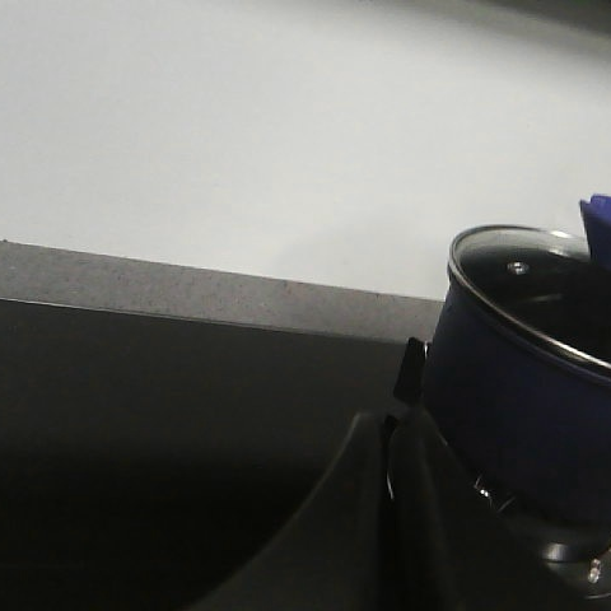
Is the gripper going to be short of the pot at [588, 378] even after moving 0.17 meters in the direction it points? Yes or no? no
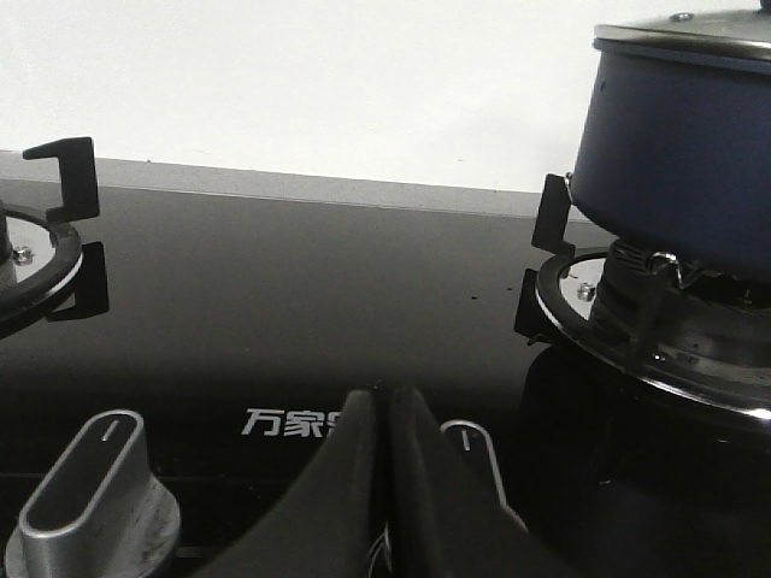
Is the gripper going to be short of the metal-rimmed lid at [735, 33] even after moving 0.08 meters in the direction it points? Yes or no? yes
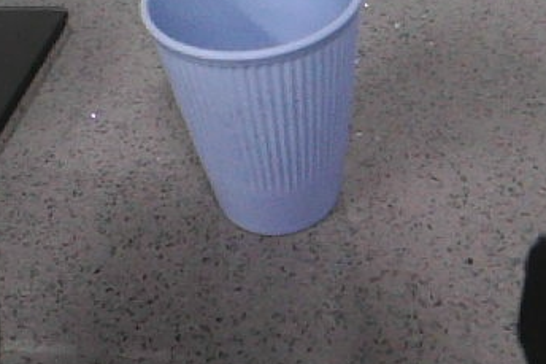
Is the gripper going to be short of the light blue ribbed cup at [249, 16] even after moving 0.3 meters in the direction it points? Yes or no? no
